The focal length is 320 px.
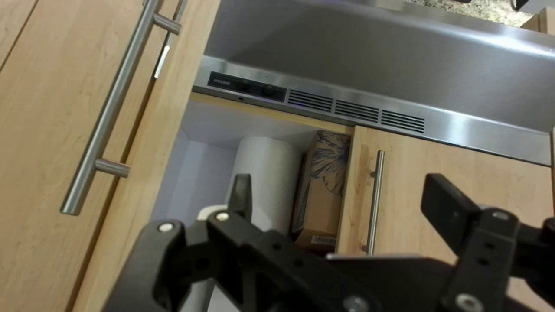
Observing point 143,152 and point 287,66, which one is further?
point 287,66

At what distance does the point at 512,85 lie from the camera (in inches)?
21.64

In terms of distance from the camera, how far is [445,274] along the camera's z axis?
0.089 metres

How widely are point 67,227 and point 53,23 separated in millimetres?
391

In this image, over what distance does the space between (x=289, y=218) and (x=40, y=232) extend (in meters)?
0.425

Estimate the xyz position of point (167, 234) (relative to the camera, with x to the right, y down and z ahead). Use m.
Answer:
(-0.036, 0.025, 0.102)

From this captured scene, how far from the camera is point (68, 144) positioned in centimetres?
53.6

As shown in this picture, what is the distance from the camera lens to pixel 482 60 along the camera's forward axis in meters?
0.514

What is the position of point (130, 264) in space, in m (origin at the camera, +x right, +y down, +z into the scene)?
(-0.042, 0.030, 0.090)

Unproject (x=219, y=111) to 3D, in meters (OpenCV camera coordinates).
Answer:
(-0.115, -0.085, 0.603)

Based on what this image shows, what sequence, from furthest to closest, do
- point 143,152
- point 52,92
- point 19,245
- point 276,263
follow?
point 52,92 → point 19,245 → point 143,152 → point 276,263

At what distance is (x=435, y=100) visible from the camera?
23.84 inches

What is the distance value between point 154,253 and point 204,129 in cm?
64.3

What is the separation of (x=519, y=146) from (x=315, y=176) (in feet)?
1.341

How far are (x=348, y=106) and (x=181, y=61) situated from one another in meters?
0.430

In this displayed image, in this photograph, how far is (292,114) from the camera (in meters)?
0.598

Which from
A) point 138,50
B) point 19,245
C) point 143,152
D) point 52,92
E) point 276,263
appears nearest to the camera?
point 276,263

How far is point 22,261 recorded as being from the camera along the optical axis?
0.476 meters

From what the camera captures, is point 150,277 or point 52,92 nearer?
point 150,277

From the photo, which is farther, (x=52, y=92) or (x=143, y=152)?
(x=52, y=92)

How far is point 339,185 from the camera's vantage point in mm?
584

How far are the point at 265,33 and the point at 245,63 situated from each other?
0.264 ft

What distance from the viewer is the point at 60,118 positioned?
0.549m
